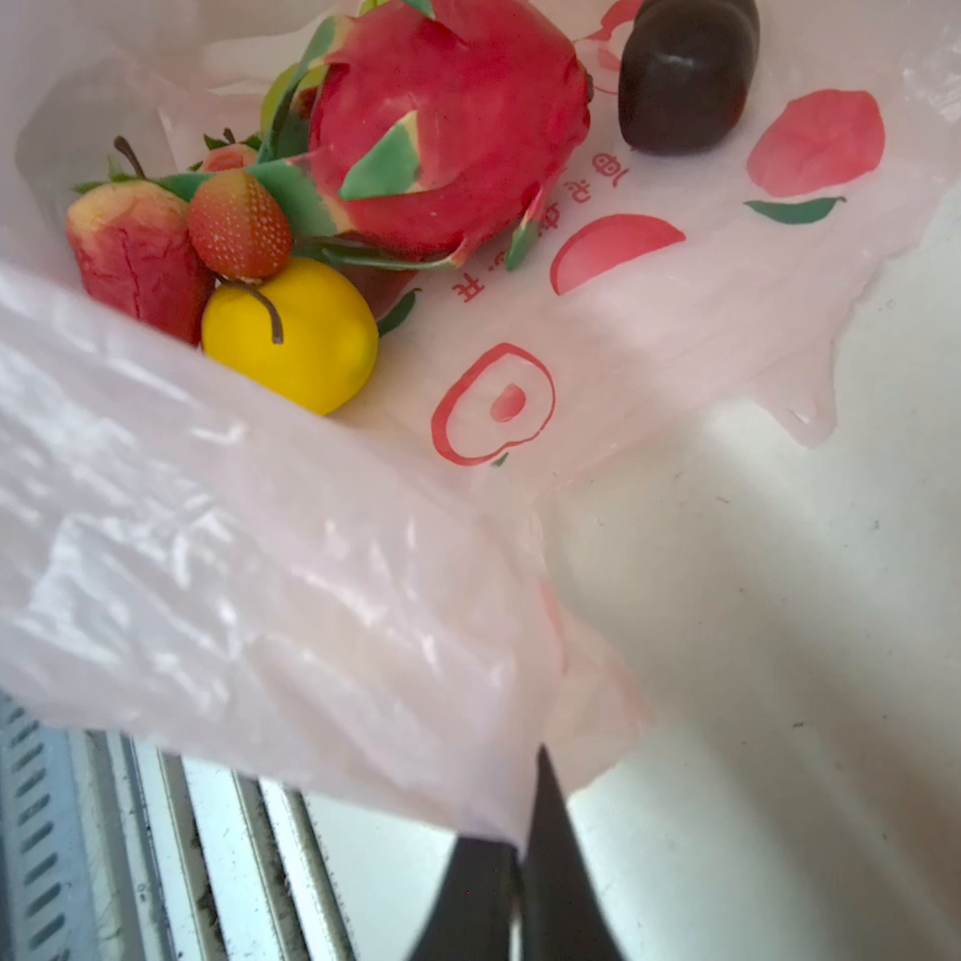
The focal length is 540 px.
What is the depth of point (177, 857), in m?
0.218
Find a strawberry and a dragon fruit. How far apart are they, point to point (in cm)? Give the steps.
Strawberry: at (239, 225), depth ≈ 19.4 cm
Dragon fruit: at (451, 125), depth ≈ 19.4 cm
Difference across the image ≈ 8.4 cm
Depth difference = 19.4 - 19.4 = 0.0 cm
Straight-line distance = sqrt(difference across the image^2 + depth difference^2) = sqrt(8.4^2 + 0.0^2) = 8.4 cm
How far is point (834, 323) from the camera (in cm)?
20.5
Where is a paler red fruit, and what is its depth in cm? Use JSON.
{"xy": [134, 249], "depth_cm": 19.7}
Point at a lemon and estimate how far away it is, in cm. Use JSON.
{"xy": [293, 341], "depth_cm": 21.1}
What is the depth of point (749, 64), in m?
0.221
